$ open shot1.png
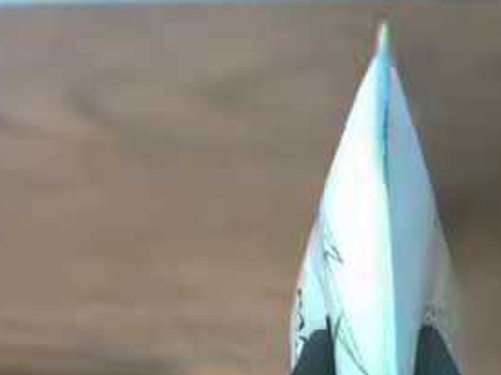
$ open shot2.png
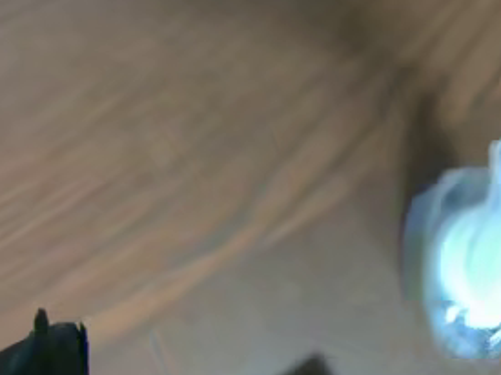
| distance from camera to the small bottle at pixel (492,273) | 171 mm. |
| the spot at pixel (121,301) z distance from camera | 349 mm. |
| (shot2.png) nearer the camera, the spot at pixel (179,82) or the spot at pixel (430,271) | The spot at pixel (430,271). |
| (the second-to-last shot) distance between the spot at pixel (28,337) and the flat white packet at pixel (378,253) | 380 mm. |
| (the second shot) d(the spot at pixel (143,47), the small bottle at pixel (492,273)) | 255 mm. |
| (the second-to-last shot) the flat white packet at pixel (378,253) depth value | 79 mm. |
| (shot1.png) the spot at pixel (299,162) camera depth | 425 mm. |
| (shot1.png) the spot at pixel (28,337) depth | 416 mm. |
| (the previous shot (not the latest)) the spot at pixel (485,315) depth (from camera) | 355 mm. |
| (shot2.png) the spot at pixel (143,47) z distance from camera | 360 mm. |
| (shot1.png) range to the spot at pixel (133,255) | 423 mm. |
